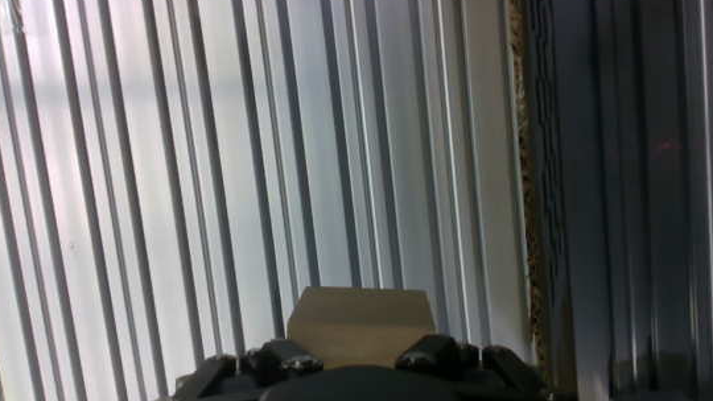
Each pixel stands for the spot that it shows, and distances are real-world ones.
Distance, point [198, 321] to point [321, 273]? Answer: 127mm
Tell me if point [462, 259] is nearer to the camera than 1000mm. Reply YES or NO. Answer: YES
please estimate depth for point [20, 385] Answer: 593mm
